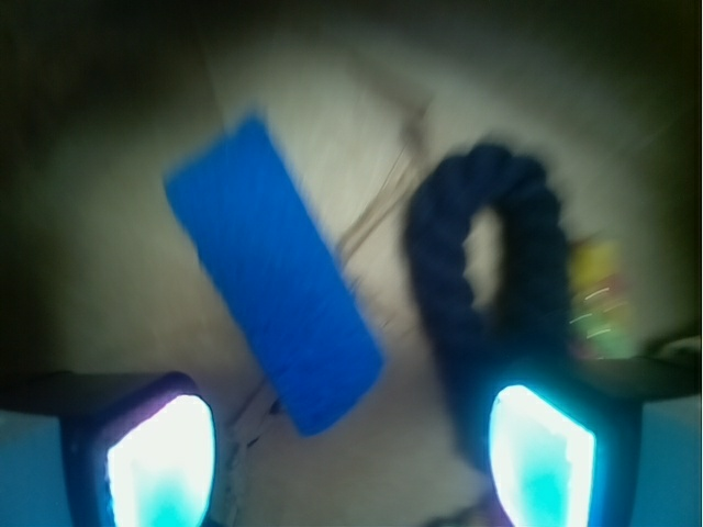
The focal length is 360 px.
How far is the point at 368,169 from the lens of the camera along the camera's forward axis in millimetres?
118

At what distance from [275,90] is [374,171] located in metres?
0.04

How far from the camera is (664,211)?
0.412ft

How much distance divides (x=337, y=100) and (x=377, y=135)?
0.056 ft

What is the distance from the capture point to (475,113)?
12.0 cm

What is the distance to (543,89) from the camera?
0.12m

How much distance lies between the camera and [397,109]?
118mm

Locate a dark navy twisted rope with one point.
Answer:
[483, 251]

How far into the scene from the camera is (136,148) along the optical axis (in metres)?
0.11

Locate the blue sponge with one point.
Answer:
[274,275]

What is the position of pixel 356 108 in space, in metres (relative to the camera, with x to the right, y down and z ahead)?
(0.007, -0.052, 0.117)

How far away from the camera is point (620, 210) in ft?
0.41

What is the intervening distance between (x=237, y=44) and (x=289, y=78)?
2.0 cm

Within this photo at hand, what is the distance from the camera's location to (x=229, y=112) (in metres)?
0.11

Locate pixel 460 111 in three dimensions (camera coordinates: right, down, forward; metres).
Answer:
(0.043, -0.053, 0.120)

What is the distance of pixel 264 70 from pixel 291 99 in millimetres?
13
